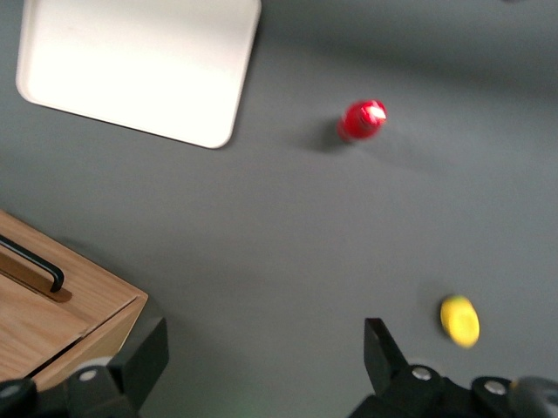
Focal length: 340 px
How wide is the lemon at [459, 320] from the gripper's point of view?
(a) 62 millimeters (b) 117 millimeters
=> a
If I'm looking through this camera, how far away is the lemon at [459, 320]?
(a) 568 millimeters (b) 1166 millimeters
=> a
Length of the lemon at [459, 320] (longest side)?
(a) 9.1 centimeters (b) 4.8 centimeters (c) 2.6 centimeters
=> a
